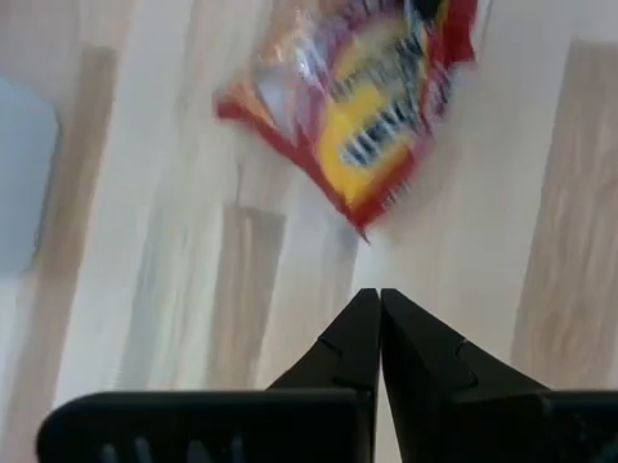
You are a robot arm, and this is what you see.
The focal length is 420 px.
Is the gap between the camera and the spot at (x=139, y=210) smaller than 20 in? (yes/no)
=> yes
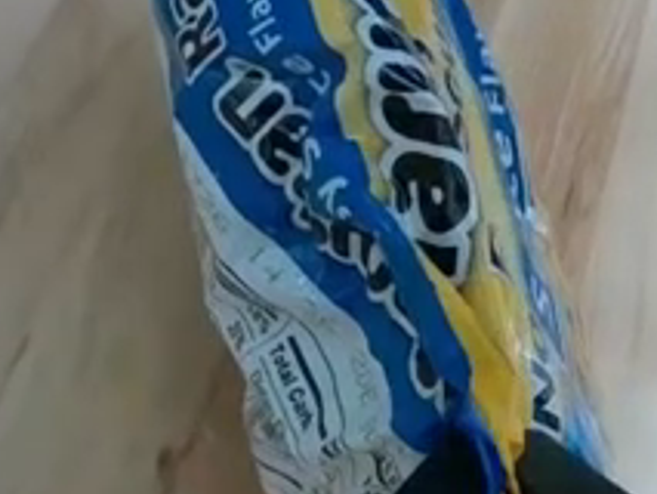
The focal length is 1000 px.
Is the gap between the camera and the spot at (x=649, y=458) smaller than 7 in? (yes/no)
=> no
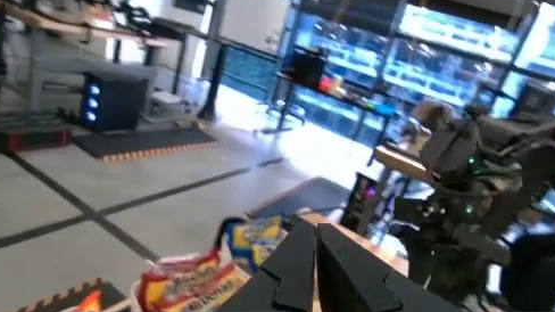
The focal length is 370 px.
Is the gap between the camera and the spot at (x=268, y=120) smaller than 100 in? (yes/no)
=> no
